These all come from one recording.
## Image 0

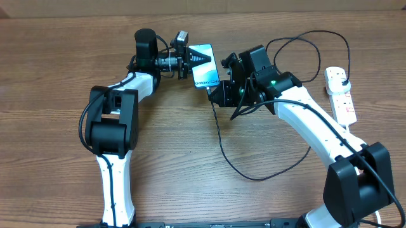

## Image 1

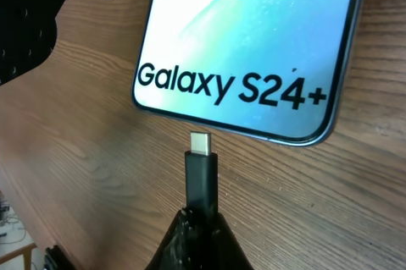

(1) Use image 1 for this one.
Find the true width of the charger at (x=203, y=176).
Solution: 1.0 centimetres.
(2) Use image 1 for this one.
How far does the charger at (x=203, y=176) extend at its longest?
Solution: 2.6 centimetres.
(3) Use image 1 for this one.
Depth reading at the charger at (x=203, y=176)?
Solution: 8.8 centimetres.
